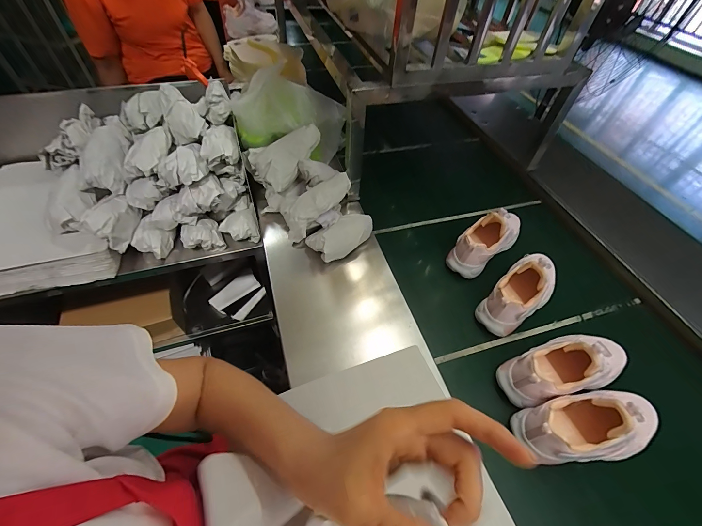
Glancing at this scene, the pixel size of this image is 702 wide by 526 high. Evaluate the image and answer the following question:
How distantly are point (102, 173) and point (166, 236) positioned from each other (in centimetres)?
18.5

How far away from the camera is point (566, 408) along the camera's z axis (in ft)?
1.442

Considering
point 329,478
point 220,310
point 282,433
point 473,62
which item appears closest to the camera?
point 329,478

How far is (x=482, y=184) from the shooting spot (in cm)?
119.8

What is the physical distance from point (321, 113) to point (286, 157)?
0.156 meters

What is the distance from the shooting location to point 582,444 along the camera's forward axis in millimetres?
408

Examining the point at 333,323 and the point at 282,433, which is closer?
the point at 282,433

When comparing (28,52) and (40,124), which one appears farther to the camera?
(28,52)

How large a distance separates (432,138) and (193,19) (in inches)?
48.36

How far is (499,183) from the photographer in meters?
1.181

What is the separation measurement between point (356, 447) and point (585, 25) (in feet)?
2.688

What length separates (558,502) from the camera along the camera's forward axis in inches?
17.13

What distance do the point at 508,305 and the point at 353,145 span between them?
448mm

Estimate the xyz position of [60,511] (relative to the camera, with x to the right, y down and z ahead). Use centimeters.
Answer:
(-16.9, 14.5, 17.9)

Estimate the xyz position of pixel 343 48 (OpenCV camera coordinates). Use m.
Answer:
(-0.039, -1.116, 1.595)

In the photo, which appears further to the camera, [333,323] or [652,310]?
[333,323]

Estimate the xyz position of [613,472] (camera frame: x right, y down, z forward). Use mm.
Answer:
(384, 307, 451)

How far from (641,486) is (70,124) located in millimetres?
1217

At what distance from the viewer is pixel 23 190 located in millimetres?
720

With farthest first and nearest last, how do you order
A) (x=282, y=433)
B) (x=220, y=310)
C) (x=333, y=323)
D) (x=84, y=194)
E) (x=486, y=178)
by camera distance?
(x=333, y=323)
(x=486, y=178)
(x=220, y=310)
(x=84, y=194)
(x=282, y=433)

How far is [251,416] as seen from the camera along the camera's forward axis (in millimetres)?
283

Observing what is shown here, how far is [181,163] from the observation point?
24.22 inches

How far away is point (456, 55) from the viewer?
63.7 cm
